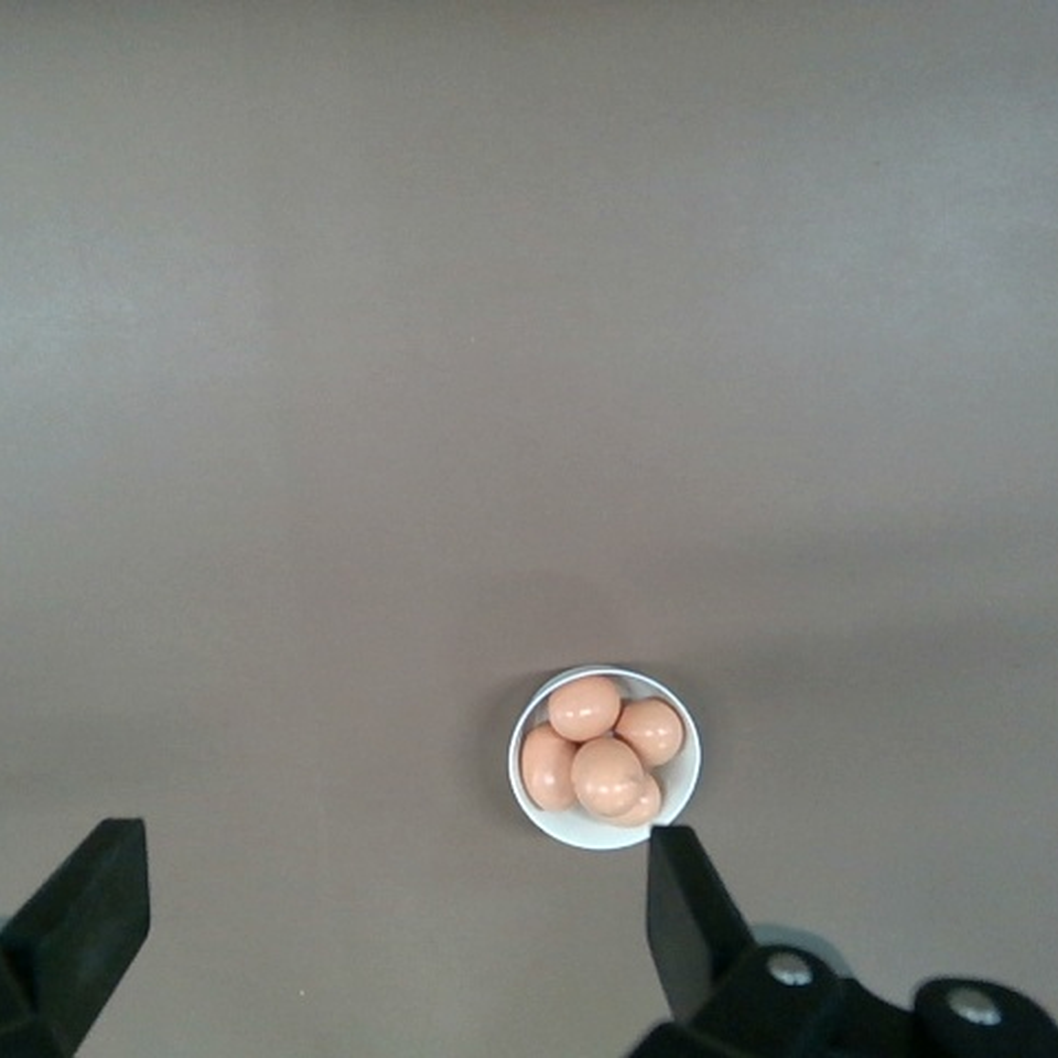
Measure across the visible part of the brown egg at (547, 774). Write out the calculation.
Actual size ≈ 5.0 cm
Edge pixels: (546, 810), (549, 728)
Size in pixels = √((549 - 546)² + (810 - 728)²) = 82 px
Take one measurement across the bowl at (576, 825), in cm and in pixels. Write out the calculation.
Actual size ≈ 12.0 cm
Edge pixels: (510, 758), (699, 758)
Size in pixels = 699 - 510 = 189 px
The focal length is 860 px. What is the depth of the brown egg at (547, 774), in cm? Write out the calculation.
Distance from the camera = focal length · actual size / size in pixels = 860 · 5.0 / 82 = 52.4 cm
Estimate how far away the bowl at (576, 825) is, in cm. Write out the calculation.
Distance from the camera = focal length · actual size / size in pixels = 860 · 12.0 / 189 = 54.6 cm
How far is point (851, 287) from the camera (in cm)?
52.0
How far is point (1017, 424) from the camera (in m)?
0.533
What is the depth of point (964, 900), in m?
0.589
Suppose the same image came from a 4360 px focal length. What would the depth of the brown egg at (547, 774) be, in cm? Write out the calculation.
Distance from the camera = focal length · actual size / size in pixels = 4360 · 5.0 / 82 = 265.9 cm
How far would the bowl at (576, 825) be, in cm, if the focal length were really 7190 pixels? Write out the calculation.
Distance from the camera = focal length · actual size / size in pixels = 7190 · 12.0 / 189 = 456.5 cm
